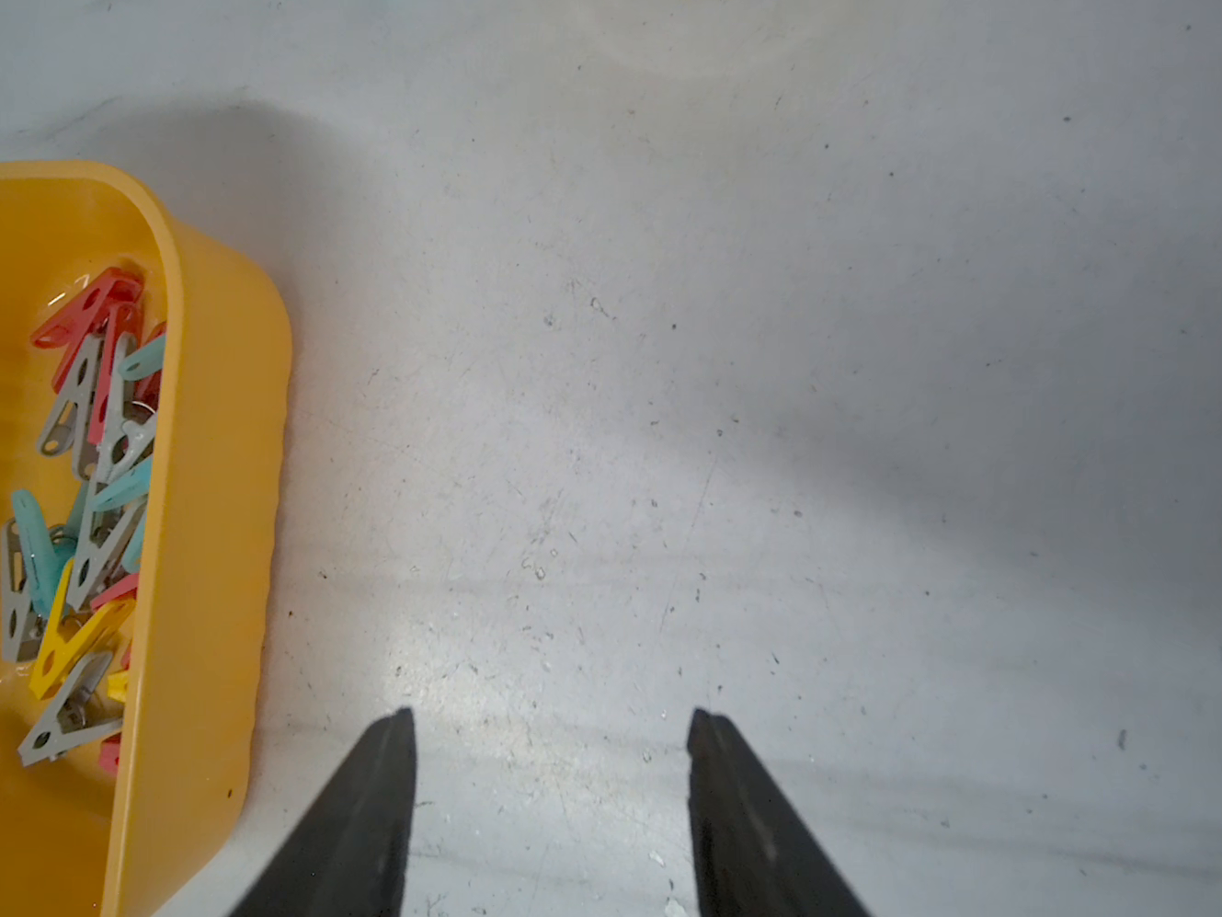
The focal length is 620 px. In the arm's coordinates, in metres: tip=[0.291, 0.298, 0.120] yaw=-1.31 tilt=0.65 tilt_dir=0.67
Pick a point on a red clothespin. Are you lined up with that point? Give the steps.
Red clothespin: pixel (117, 285)
Where the gripper would land if it went straight down: (656, 614)
Error right in the image ~ -0.225 m
Error up in the image ~ 0.115 m
Image right, in the arm's axes = (cos(yaw), sin(yaw)) = (cos(-1.31), sin(-1.31)) = (0.258, -0.966)
Image up, in the arm's axes = (-sin(yaw), cos(yaw)) = (0.966, 0.258)
Move = error right * image right + error up * image up = -0.225 * (0.258, -0.966) + 0.115 * (0.966, 0.258) = (0.053, 0.247) m
Target = tip + move = (0.291, 0.298) + (0.053, 0.247) = (0.344, 0.545) m
Length of the move = sqrt(0.053**2 + 0.247**2) = 0.253 m
Lined up (within 0.02 m)? 0.253 >= 0.02, so no
